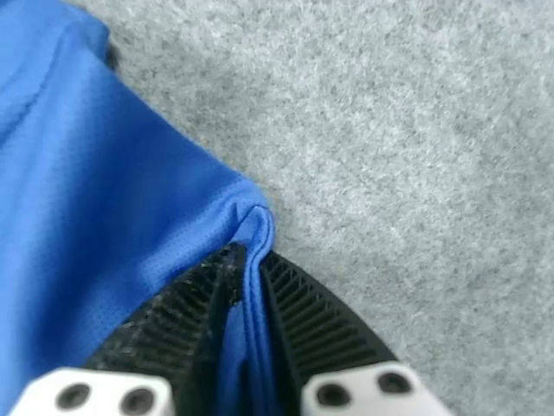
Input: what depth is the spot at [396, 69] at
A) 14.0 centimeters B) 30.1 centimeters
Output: A
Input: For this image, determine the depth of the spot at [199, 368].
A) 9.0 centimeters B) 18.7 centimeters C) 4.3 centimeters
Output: A
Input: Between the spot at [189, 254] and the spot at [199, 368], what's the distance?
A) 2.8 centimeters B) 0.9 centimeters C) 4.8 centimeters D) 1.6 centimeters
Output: C
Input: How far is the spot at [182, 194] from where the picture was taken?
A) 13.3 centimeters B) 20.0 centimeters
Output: A
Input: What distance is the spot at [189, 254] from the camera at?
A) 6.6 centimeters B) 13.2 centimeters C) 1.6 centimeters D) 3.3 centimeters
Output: B
